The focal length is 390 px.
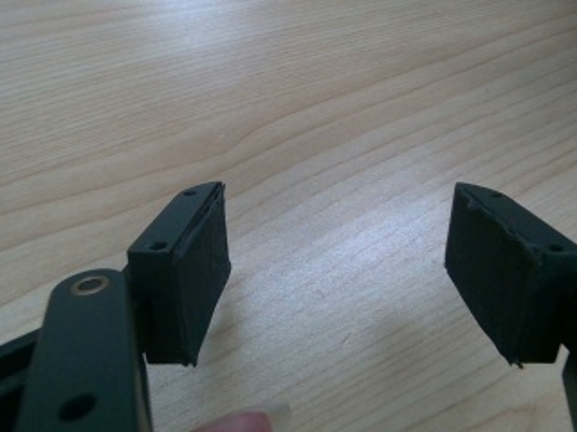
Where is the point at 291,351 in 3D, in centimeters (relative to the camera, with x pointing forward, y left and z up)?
(11.5, -0.1, -4.0)

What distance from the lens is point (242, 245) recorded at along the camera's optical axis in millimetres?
131

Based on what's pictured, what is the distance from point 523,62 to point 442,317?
141 mm

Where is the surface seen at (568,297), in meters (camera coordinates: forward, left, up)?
(0.068, -0.051, -0.015)

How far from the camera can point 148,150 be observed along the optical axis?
0.15 m

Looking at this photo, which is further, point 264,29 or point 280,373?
point 264,29

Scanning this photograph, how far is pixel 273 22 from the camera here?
189mm

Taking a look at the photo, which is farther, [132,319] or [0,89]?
[0,89]

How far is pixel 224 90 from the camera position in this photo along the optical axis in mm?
165

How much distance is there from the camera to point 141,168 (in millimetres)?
145

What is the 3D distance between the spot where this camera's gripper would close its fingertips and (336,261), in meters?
0.02

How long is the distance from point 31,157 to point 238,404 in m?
0.11

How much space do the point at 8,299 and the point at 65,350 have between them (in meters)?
0.08

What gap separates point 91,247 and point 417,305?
10.6 centimetres

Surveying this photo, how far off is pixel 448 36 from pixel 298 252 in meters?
0.14

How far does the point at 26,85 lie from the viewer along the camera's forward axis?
6.39 inches

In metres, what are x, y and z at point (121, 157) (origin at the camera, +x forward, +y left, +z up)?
(0.147, 0.061, 0.021)

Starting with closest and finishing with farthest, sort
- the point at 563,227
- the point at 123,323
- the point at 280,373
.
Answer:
the point at 123,323 → the point at 280,373 → the point at 563,227

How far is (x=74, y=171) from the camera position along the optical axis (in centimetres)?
14.3

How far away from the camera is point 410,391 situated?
11.0 centimetres

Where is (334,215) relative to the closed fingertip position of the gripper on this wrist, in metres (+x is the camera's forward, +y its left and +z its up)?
(0.027, 0.001, 0.002)

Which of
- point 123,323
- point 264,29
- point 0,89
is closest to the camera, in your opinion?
point 123,323

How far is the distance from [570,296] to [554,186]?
9.9 cm

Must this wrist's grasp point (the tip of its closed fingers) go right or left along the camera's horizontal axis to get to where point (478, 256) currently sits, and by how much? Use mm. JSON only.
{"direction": "right", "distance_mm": 26}

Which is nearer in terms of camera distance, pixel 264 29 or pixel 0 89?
pixel 0 89

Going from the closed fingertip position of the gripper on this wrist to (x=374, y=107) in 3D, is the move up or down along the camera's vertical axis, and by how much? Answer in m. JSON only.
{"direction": "up", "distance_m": 0.048}

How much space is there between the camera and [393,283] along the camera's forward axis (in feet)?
0.41
